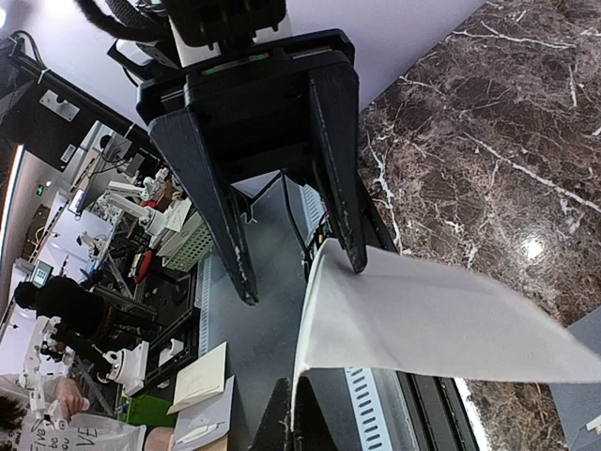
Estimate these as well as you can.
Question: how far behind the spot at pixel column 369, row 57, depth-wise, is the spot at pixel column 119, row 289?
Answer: 8.7 ft

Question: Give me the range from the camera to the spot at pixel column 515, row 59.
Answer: 1.3 ft

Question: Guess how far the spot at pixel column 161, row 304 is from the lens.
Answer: 10.4 ft

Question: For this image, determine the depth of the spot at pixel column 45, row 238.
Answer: 9.8 ft

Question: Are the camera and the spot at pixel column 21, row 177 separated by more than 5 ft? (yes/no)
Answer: yes

